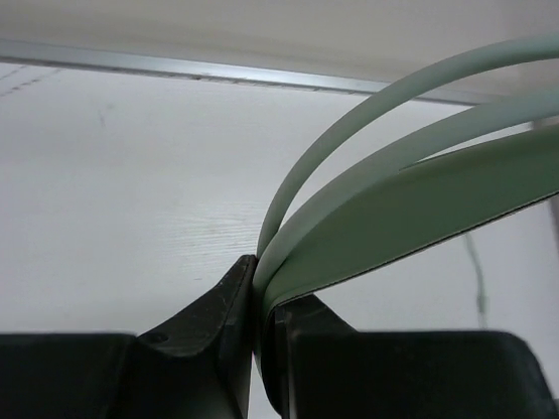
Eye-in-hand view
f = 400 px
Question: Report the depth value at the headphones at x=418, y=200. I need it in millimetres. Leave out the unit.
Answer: 96

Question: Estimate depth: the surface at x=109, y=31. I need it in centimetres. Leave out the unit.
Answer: 50.5

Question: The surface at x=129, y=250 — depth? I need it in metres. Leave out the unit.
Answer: 0.474

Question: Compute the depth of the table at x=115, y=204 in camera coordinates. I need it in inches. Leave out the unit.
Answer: 18.8

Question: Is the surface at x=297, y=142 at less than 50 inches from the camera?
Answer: Yes.

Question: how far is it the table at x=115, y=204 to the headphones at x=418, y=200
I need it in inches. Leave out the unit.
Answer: 17.6

